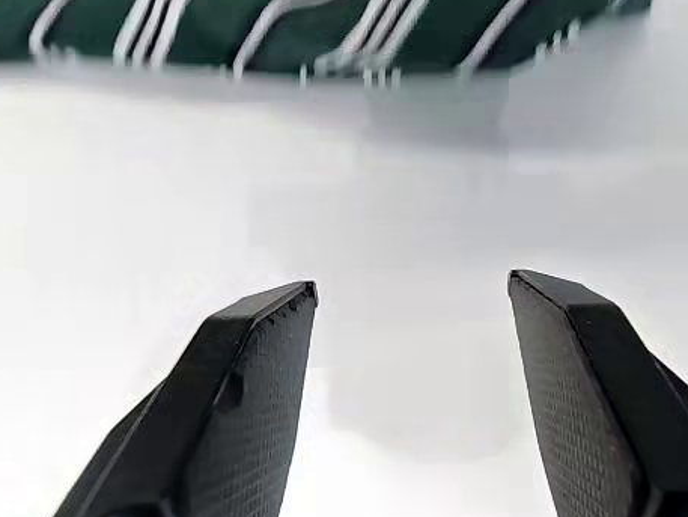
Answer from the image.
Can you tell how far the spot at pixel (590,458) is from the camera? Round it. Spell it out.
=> Six centimetres.
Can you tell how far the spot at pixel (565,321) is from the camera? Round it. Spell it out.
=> Seven centimetres.
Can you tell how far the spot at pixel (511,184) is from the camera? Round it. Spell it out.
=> Fifteen centimetres.
